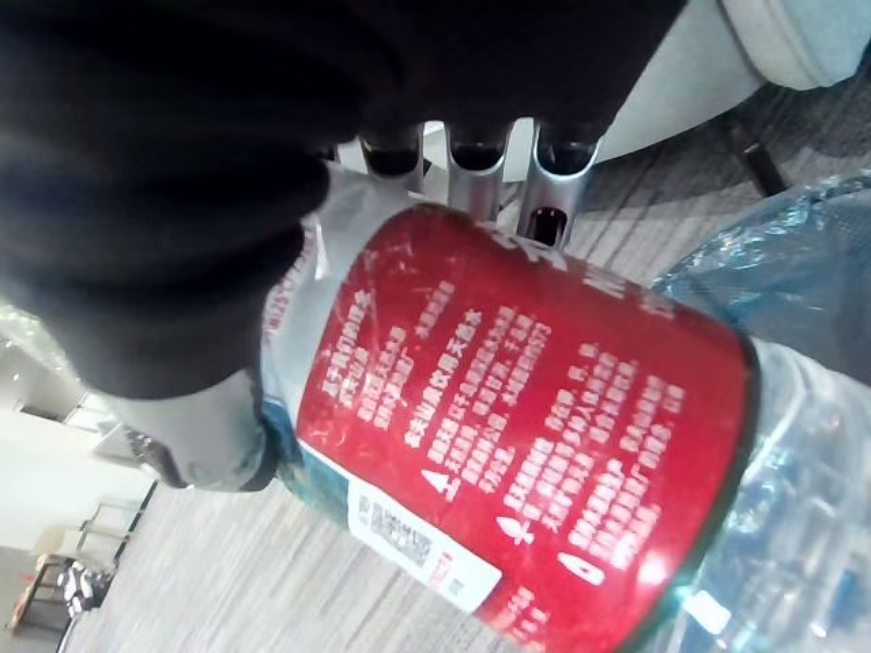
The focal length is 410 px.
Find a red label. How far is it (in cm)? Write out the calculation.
Position in the image: (542, 407)
Opposite edges: (320, 345), (703, 521)
Apparent span = sqrt((703 - 320)^2 + (521 - 345)^2) = 422 px
Physical span ≈ 7.3 cm
Distance = focal length * physical span / apparent span = 410 * 7.3 / 422 = 7.1 cm
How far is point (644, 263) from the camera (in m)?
0.524
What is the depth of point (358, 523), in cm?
8.4
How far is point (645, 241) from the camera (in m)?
0.535
